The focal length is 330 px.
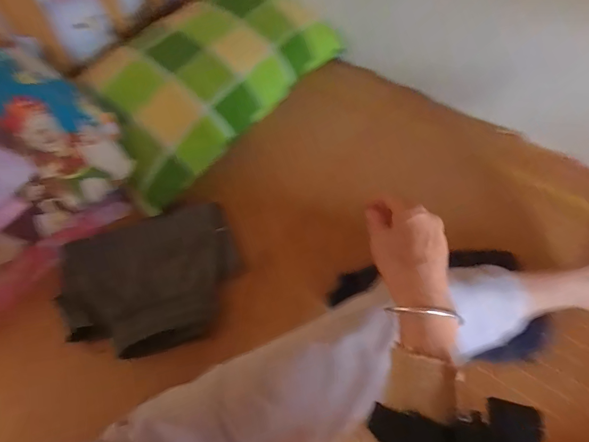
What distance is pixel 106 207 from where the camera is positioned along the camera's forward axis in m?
0.664

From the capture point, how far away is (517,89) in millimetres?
1078

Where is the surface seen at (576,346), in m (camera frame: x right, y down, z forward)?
(0.488, 0.217, 0.592)

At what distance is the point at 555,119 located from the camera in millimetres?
1131

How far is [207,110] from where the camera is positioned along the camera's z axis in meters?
0.691

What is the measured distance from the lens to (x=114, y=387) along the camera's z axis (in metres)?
0.527

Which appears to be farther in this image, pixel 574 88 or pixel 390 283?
pixel 574 88

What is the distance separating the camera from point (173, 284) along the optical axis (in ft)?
1.865

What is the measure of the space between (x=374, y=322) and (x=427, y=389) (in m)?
0.133

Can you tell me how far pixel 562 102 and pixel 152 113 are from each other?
124.9cm

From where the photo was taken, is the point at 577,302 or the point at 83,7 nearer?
the point at 577,302

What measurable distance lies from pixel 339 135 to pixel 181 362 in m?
0.768

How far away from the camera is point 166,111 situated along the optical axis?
2.157 ft

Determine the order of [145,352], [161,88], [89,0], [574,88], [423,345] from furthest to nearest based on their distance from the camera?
[574,88] → [89,0] → [161,88] → [145,352] → [423,345]

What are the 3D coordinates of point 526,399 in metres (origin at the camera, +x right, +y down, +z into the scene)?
(0.375, 0.288, 0.549)

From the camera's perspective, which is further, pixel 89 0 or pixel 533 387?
pixel 89 0

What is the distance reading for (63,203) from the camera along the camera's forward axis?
558mm

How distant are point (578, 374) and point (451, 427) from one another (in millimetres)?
526

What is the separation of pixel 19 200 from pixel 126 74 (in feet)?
0.969

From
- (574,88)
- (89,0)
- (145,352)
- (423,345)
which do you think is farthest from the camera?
(574,88)

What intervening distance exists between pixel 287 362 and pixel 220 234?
12.96 inches

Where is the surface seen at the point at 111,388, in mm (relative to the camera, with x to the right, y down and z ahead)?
(-301, 276, 525)

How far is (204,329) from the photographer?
53.7 centimetres
